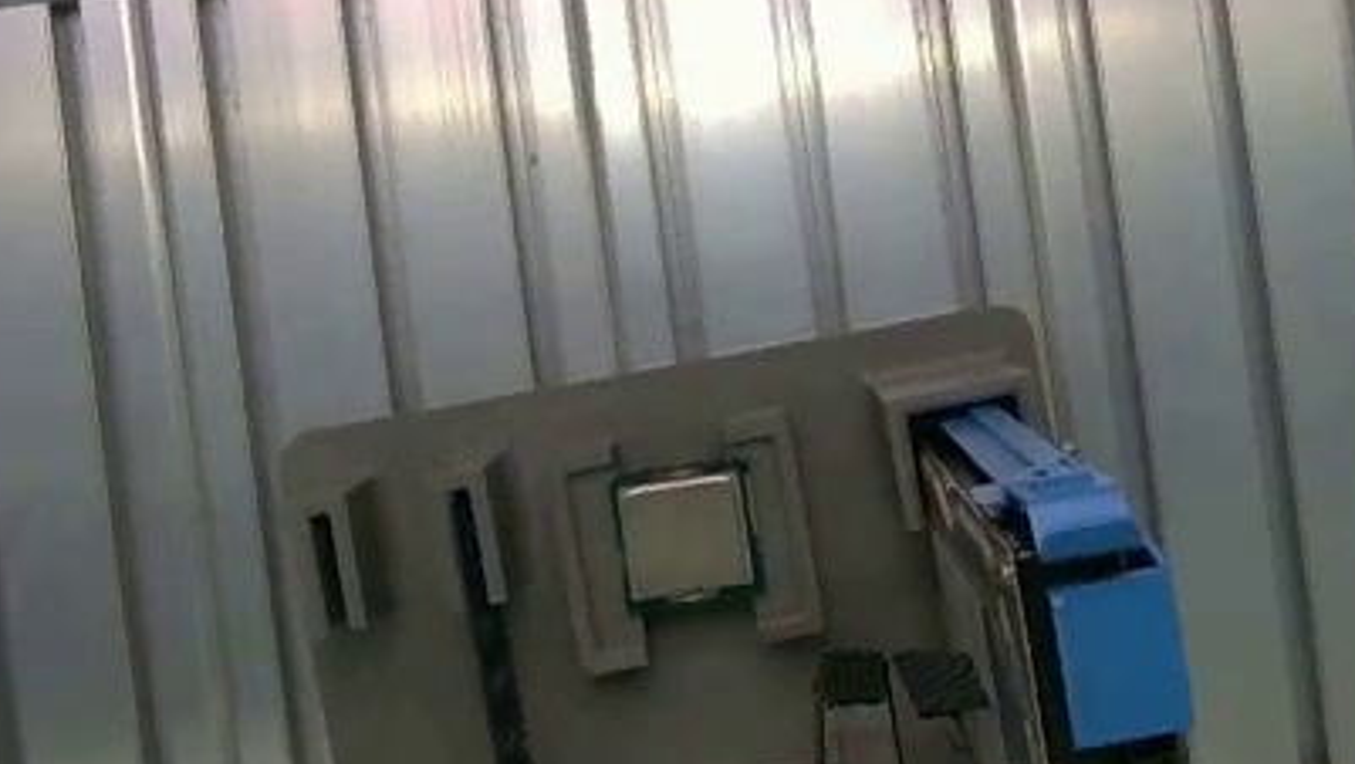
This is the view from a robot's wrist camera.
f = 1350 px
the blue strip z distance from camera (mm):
223
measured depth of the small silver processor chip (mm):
352
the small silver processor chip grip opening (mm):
33
